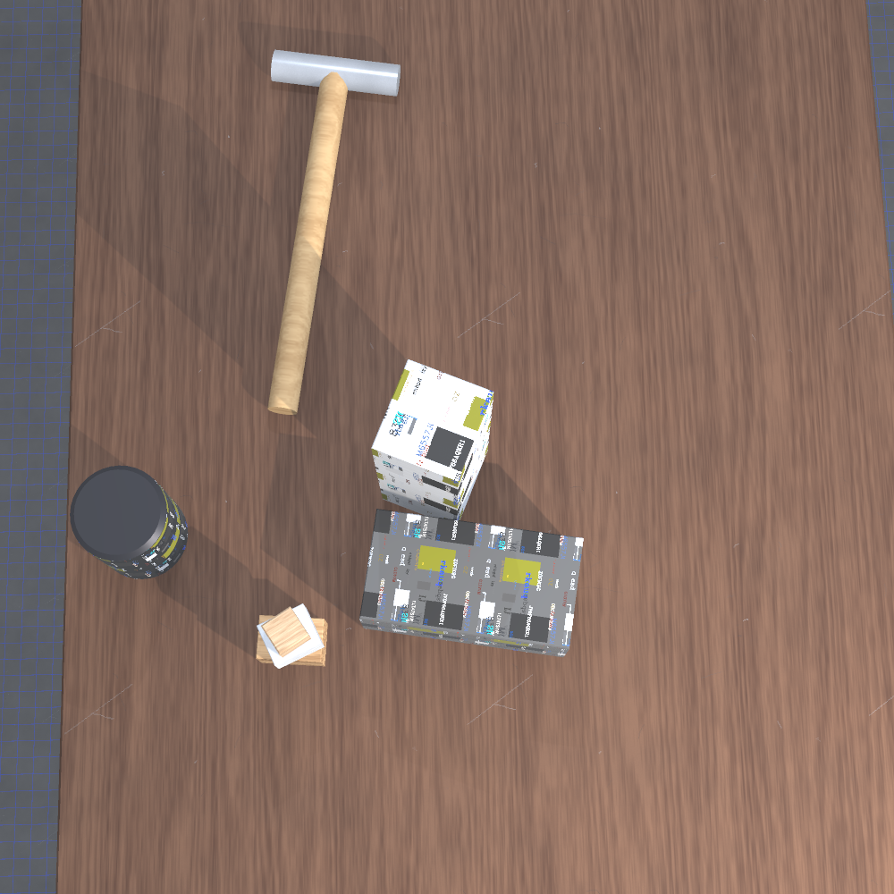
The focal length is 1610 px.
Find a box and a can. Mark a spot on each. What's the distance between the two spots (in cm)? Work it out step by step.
Box: pixel (471, 583), depth ≈ 125.1 cm
Can: pixel (129, 522), depth ≈ 122.3 cm
Offset in the image plane ≈ 26.5 cm
Depth offset = 125.1 − 122.3 = 2.8 cm
Distance = √(offset in the image plane² + depth offset²) = √(26.5² + 2.8²) = 26.6 cm
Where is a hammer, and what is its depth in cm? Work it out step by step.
Location: (316, 198)
Opposite edges: (293, 414), (337, 57)
Size in pixels = √((337 − 293)² + (414 − 57)²) = 360 px
Actual size ≈ 31.8 cm
Depth = focal length × actual size / size in pixels = 1610 × 31.8 / 360 = 142.2 cm
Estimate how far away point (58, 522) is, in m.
2.200
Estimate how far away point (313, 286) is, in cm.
135.8
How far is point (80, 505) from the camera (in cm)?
122.6
